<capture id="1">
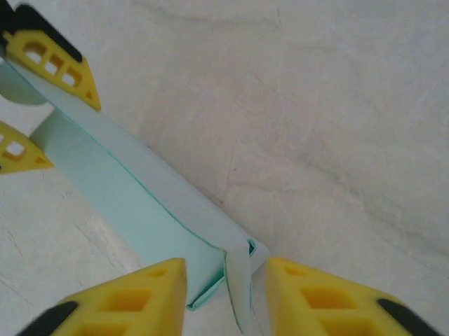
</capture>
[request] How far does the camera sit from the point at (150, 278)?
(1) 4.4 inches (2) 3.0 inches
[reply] (2)
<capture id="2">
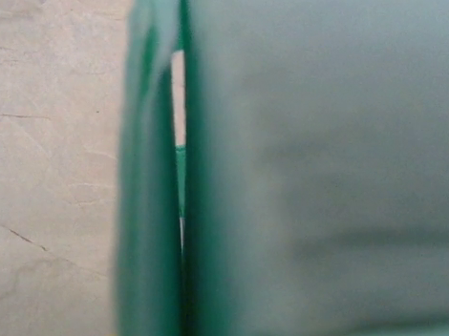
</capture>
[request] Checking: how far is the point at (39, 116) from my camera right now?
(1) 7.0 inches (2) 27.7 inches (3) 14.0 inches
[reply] (1)
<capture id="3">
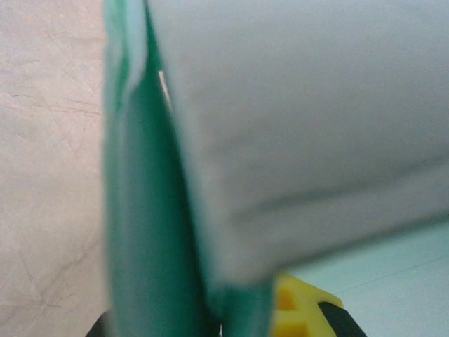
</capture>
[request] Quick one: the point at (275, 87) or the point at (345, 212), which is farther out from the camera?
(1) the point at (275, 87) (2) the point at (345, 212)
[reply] (1)
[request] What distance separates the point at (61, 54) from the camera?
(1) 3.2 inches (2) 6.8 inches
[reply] (2)
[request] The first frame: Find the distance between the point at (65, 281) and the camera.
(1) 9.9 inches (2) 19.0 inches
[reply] (1)
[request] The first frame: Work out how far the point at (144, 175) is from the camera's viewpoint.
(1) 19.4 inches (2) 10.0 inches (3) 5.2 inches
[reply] (3)
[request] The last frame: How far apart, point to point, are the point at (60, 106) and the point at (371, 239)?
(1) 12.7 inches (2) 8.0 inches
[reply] (2)
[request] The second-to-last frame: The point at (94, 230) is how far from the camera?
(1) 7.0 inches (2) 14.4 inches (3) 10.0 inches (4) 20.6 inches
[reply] (1)
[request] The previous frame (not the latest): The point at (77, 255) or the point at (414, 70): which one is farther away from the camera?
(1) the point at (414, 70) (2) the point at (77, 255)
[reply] (1)
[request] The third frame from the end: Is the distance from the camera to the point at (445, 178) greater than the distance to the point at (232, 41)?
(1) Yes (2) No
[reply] (2)
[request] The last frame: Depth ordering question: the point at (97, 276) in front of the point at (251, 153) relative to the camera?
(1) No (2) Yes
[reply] (2)
